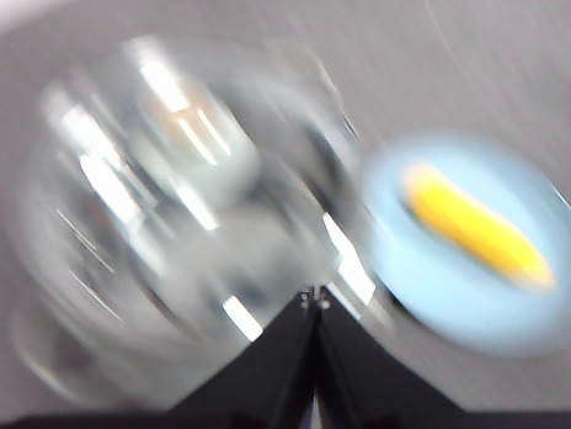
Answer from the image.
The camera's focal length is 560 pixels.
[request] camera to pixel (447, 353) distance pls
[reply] It's about 46.0 cm away.
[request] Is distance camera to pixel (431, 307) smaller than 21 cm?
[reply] no
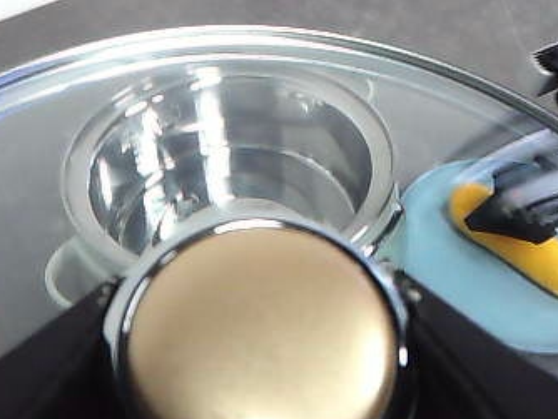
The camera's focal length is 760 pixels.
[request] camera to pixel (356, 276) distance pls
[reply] It's about 10.9 cm away.
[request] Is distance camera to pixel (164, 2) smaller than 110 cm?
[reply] yes
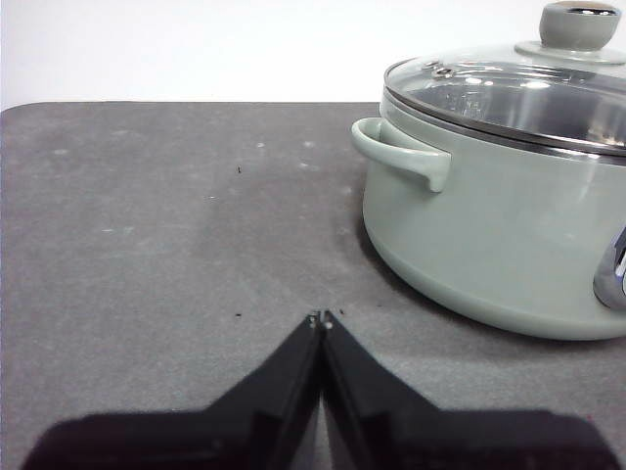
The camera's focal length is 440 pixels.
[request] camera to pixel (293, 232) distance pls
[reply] It's about 39.7 cm away.
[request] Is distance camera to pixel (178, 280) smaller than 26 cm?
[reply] no
